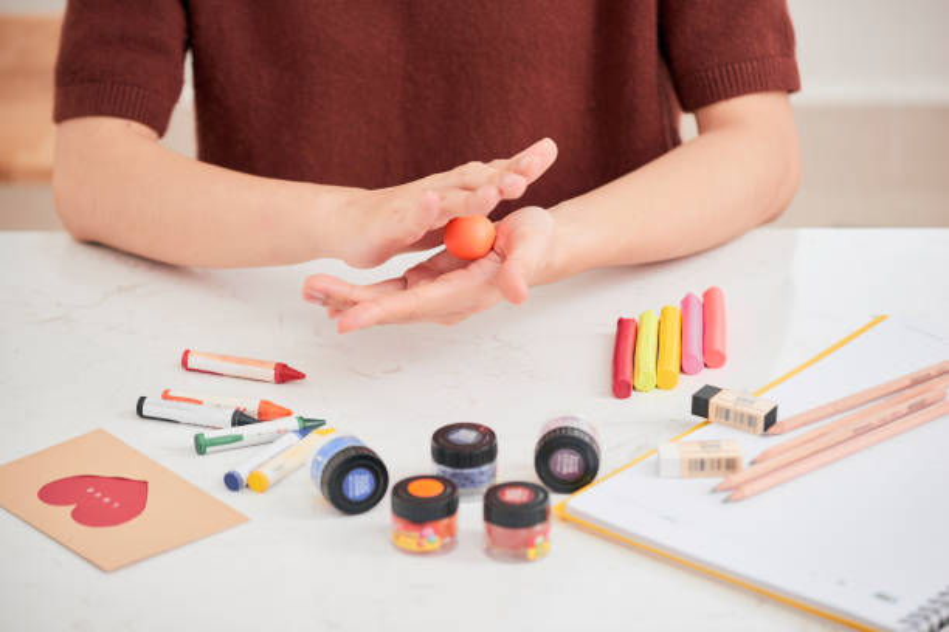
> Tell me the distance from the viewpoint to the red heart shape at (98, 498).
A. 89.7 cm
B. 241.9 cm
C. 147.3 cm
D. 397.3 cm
A
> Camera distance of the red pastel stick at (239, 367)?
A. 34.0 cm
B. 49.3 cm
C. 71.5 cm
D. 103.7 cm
D
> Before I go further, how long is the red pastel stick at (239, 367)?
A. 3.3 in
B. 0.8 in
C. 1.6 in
A
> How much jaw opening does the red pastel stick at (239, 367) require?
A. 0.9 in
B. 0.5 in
B
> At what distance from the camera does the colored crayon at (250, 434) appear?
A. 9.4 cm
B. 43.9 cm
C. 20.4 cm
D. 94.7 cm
D
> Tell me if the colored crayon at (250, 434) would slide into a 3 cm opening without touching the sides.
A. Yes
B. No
A
